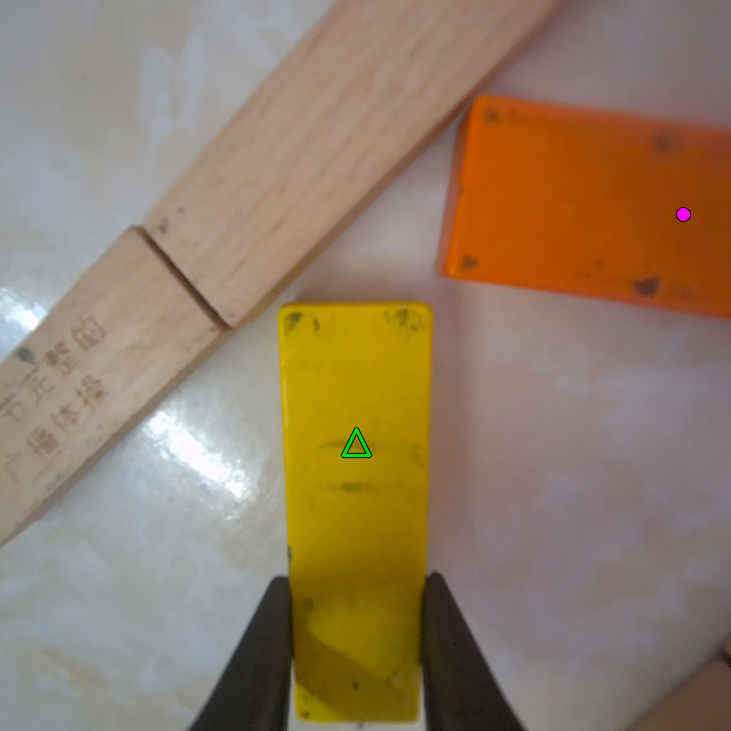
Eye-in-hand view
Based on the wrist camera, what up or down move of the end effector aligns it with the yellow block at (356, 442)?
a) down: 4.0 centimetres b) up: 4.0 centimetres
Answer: b)
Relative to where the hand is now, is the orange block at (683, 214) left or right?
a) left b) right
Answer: b)
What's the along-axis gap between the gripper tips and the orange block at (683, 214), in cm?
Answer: 1.2 centimetres
